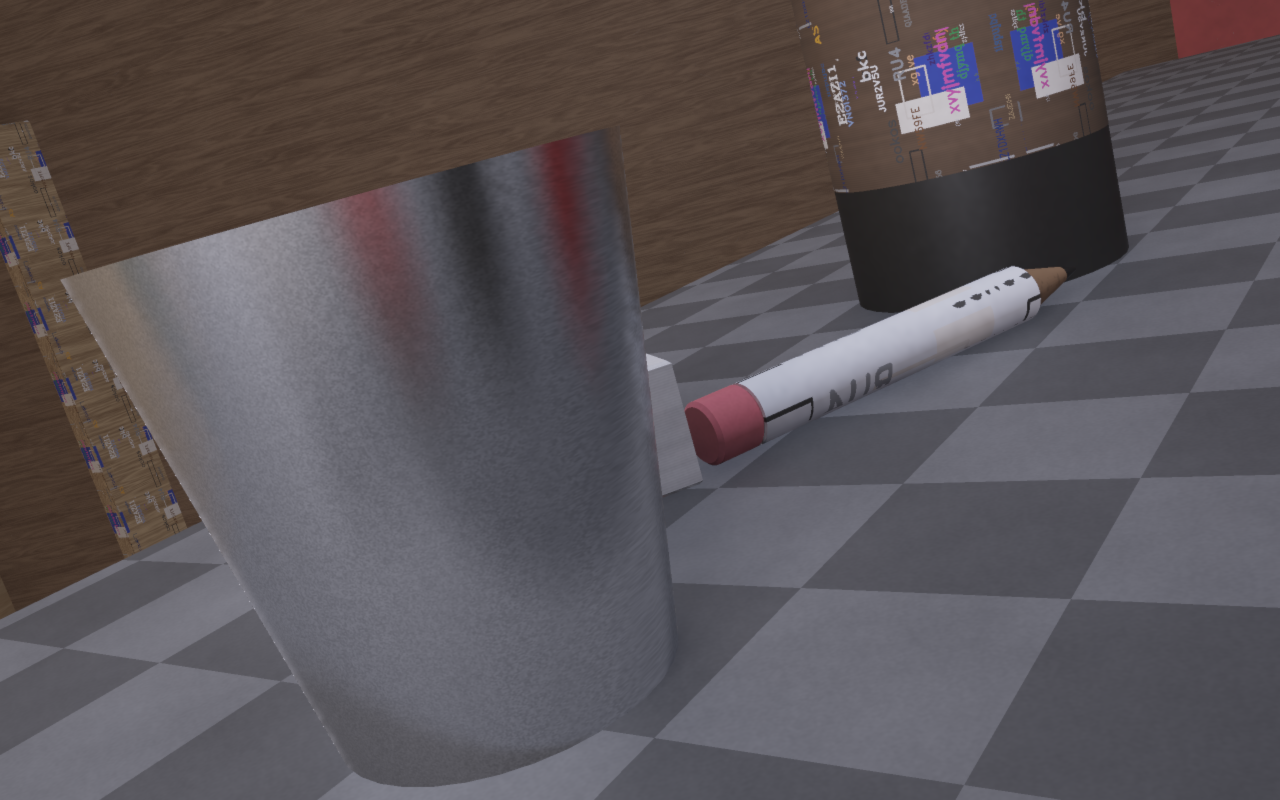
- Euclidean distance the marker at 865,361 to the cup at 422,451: 6.2 inches
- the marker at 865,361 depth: 10.4 inches
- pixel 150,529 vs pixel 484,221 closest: pixel 484,221
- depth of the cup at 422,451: 5.1 inches
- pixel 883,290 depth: 14.0 inches
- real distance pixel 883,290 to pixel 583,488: 9.2 inches
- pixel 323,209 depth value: 4.7 inches
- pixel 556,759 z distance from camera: 5.8 inches
